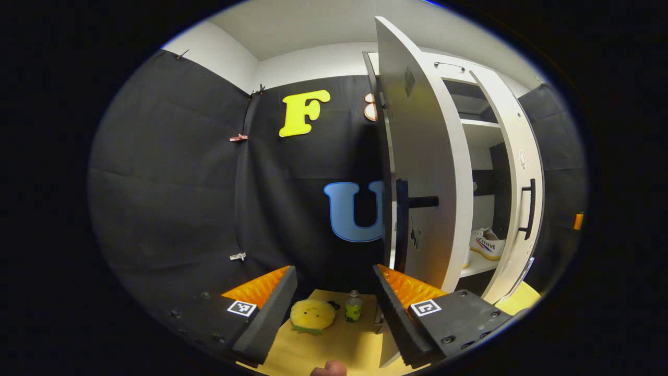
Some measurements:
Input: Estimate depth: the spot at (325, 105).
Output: 79.4 centimetres
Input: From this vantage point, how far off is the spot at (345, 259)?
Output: 75.1 centimetres
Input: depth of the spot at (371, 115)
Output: 75.6 centimetres
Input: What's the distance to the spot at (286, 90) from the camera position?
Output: 83.3 centimetres
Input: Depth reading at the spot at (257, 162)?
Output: 81.0 centimetres
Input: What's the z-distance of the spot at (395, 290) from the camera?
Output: 8.9 centimetres
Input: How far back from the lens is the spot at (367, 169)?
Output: 74.7 centimetres
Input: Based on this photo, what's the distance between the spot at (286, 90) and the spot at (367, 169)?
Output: 75.6 centimetres
